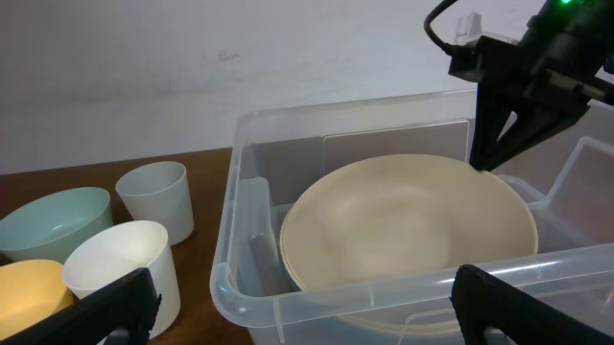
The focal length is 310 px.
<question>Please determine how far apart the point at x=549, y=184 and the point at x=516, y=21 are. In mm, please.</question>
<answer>Approximately 373mm.</answer>
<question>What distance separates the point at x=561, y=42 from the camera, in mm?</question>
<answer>Approximately 201mm.</answer>
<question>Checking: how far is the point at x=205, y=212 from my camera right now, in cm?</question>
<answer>Approximately 43.8cm.</answer>
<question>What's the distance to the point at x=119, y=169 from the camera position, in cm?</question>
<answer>Approximately 58.8cm.</answer>
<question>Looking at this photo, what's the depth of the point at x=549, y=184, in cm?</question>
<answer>Approximately 38.5cm.</answer>
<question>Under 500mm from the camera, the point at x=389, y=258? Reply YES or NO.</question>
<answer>YES.</answer>
